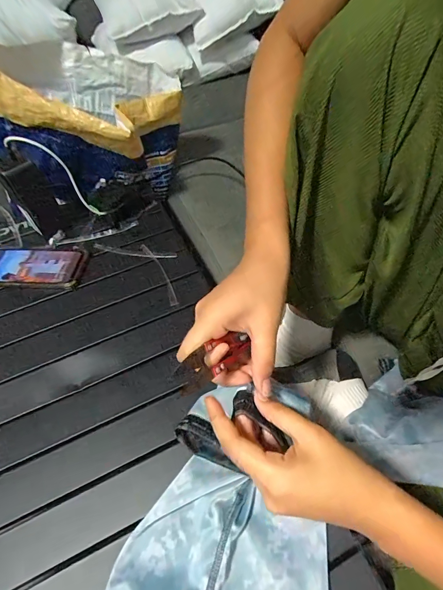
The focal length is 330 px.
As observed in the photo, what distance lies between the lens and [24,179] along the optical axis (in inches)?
24.31

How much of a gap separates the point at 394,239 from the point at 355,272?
5.8 centimetres

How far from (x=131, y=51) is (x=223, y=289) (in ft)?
3.34

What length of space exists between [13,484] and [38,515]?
0.05 metres

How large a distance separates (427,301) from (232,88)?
107.1cm

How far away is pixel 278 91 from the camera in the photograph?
0.31 m

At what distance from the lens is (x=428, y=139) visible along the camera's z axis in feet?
0.76

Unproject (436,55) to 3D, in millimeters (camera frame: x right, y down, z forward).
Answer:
(129, -141, 201)

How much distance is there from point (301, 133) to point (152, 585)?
0.41 meters

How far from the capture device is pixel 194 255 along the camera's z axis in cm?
60.3

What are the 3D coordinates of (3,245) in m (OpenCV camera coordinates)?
(-0.375, -0.081, 0.615)

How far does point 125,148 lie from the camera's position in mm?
601

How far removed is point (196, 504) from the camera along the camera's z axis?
324 millimetres

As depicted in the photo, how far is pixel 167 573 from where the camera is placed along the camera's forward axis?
0.29 metres

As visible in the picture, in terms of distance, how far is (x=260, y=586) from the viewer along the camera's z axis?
278 mm

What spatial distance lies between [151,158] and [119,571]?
2.251 feet

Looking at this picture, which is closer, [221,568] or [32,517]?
[221,568]

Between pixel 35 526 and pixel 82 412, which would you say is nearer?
pixel 35 526

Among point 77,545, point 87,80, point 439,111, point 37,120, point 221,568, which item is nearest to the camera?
point 439,111

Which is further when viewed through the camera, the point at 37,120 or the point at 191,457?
the point at 37,120

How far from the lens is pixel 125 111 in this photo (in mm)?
615

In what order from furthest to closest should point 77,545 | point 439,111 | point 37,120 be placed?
point 37,120 → point 77,545 → point 439,111

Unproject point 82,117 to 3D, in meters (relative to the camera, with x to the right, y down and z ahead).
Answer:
(-0.210, -0.270, 0.552)
